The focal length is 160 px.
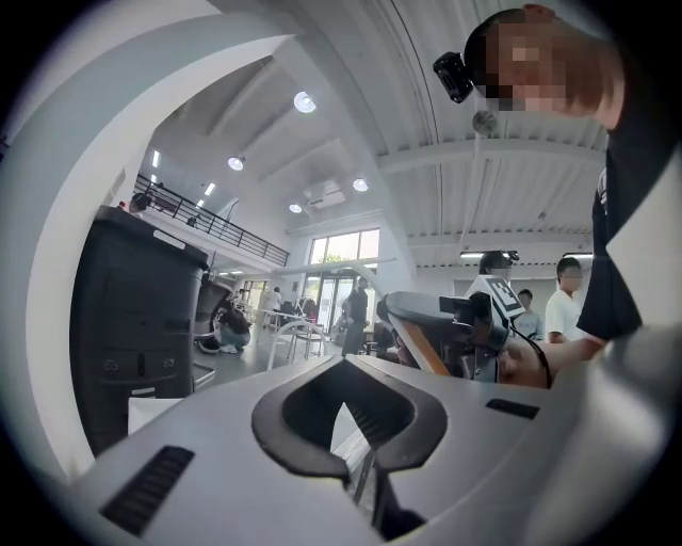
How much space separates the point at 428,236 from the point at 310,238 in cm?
474.2

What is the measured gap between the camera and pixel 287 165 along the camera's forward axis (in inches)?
167.40

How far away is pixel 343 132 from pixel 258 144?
4235 mm

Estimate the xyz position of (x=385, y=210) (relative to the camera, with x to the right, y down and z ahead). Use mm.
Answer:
(620, -874, 2096)

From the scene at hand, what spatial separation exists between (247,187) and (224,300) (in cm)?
542.1

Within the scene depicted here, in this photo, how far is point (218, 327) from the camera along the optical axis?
2.112m

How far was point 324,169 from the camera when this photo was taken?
169.08 inches

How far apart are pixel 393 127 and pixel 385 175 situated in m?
0.537

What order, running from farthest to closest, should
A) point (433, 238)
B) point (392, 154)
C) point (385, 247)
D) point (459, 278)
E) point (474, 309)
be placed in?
point (385, 247) → point (459, 278) → point (433, 238) → point (392, 154) → point (474, 309)

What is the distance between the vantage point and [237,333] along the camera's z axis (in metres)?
2.182

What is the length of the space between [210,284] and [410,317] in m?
1.599

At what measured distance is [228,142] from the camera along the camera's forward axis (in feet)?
11.077

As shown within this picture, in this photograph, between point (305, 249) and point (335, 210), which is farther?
point (305, 249)

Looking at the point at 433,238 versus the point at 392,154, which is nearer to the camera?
the point at 392,154

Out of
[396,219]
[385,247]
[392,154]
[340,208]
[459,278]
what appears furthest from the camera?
[340,208]

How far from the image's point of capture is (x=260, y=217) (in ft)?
19.295

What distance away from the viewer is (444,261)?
384.3 cm

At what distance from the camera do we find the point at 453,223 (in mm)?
2390

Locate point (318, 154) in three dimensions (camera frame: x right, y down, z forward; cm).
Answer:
(-61.1, -329.4, 380.6)

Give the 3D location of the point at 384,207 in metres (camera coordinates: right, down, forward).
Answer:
(0.591, -0.897, 2.040)

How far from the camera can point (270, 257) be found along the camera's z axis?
6.095 meters

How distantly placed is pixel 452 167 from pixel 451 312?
2147 millimetres

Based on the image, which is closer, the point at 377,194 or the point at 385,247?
the point at 377,194
